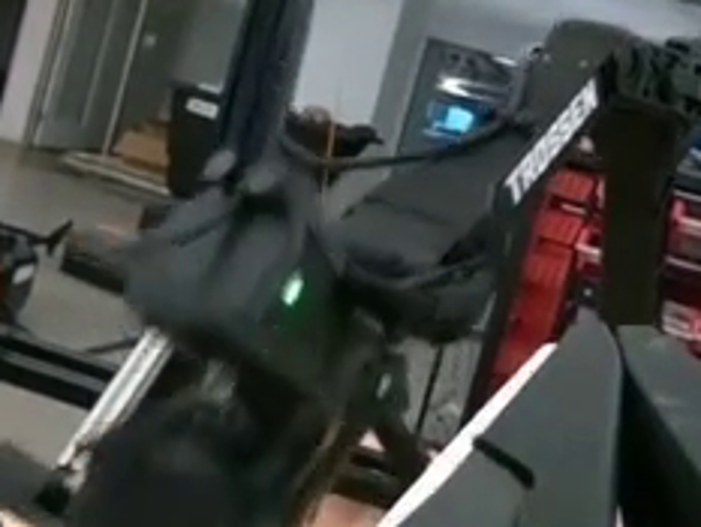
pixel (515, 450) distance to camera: 3in
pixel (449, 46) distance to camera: 191in
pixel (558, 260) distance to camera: 104in
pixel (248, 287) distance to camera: 15in
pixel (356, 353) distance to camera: 16in
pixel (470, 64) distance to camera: 190in
